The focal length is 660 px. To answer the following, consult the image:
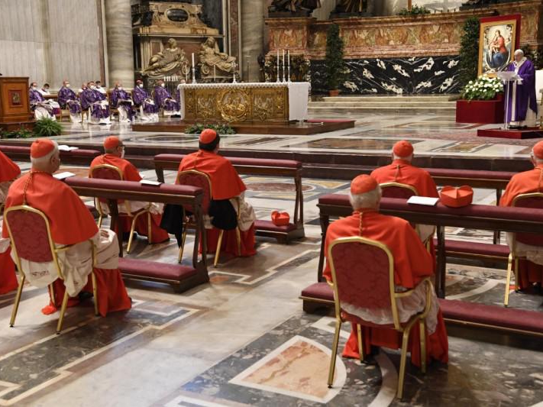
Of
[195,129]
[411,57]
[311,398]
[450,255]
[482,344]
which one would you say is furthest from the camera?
[411,57]

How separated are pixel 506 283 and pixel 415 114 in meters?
16.5

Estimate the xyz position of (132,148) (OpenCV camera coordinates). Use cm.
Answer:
(-284, -113, 1353)

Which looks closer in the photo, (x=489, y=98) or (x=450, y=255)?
(x=450, y=255)

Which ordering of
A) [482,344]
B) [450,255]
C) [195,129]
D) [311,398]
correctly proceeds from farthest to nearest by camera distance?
[195,129]
[450,255]
[482,344]
[311,398]

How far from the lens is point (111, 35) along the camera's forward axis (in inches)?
923

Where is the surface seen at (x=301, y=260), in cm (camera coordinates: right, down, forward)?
(28, 52, 615)

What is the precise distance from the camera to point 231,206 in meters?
6.13

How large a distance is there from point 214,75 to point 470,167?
52.0 feet

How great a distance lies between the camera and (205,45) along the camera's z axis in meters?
25.3

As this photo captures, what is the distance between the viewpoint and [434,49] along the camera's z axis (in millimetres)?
22602

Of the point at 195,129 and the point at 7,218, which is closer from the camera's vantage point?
the point at 7,218

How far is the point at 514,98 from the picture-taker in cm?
1306

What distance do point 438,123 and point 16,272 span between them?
13179mm

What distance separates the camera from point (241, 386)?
359 cm

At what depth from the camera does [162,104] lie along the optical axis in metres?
22.5

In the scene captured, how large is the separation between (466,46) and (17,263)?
63.0ft

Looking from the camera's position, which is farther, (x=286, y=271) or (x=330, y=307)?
(x=286, y=271)

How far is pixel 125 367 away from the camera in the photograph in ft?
12.7

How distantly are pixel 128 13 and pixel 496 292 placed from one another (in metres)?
21.0

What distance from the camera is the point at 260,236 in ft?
23.0

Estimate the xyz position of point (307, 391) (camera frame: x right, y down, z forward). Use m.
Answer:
(0.19, 1.00, 3.52)

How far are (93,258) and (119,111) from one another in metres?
17.8
